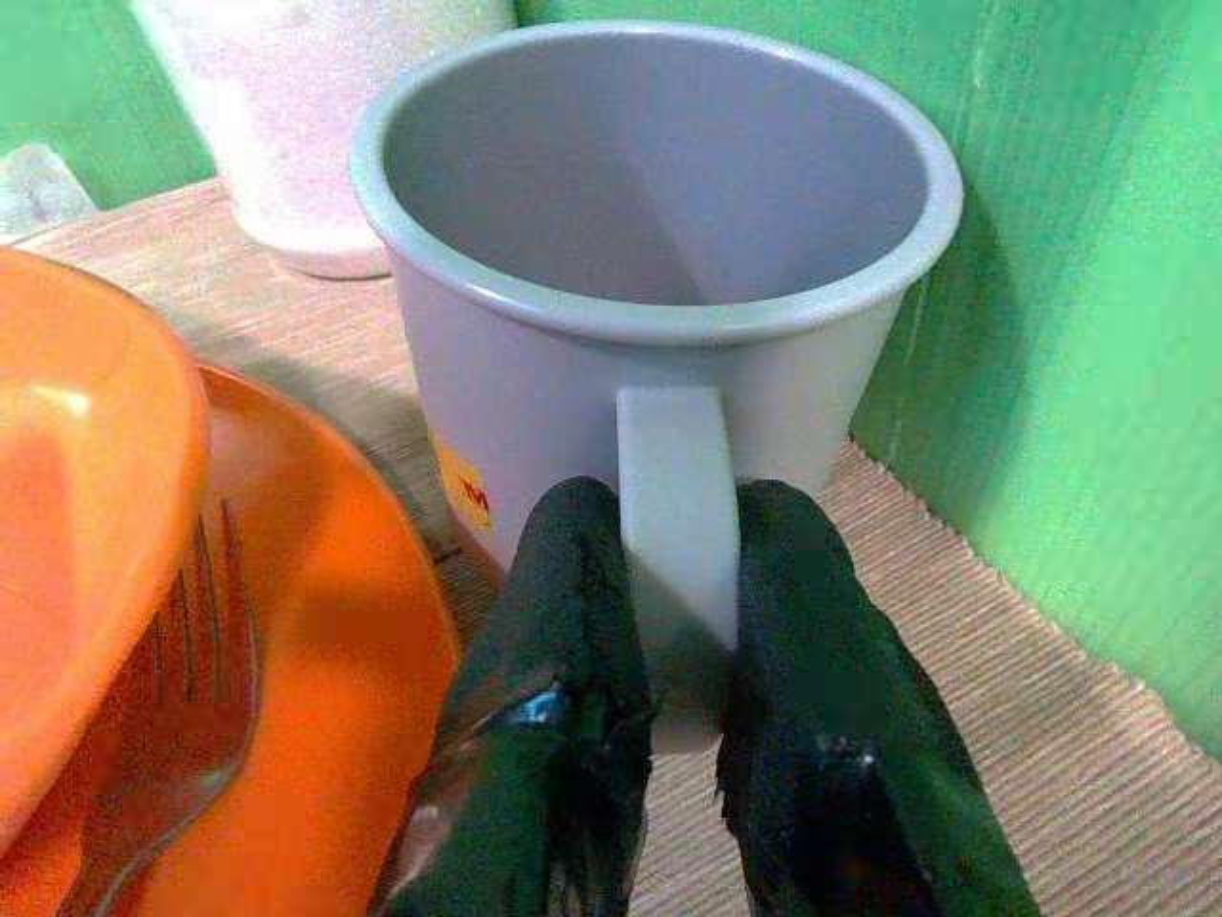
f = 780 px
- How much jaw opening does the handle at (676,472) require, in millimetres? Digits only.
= 11
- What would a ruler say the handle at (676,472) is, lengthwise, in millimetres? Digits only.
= 38
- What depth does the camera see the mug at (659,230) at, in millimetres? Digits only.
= 163
